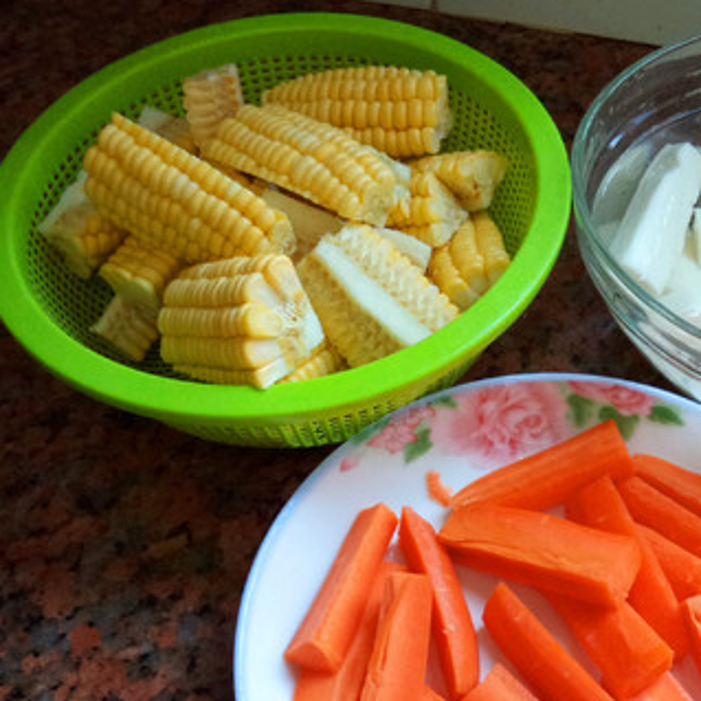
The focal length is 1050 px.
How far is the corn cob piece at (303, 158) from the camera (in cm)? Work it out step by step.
Edges: (221, 122), (399, 201)
Real span ≈ 7.5 cm
Span in the image = √((399 - 221)² + (201 - 122)²) = 195 px
Distance from the camera = focal length · real span / span in the image = 1050 · 7.5 / 195 = 40.4 cm
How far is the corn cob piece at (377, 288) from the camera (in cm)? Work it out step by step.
Edges: (324, 236), (415, 344)
Real span ≈ 5.2 cm
Span in the image = √((415 - 324)² + (344 - 236)²) = 141 px
Distance from the camera = focal length · real span / span in the image = 1050 · 5.2 / 141 = 38.7 cm
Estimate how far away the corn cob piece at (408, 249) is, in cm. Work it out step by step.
Edges: (379, 230), (429, 264)
Real span ≈ 2.3 cm
Span in the image = √((429 - 379)² + (264 - 230)²) = 60 px
Distance from the camera = focal length · real span / span in the image = 1050 · 2.3 / 60 = 40.2 cm
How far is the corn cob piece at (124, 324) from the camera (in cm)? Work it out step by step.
Edges: (102, 312), (153, 348)
Real span ≈ 2.4 cm
Span in the image = √((153 - 102)² + (348 - 312)²) = 62 px
Distance from the camera = focal length · real span / span in the image = 1050 · 2.4 / 62 = 40.6 cm
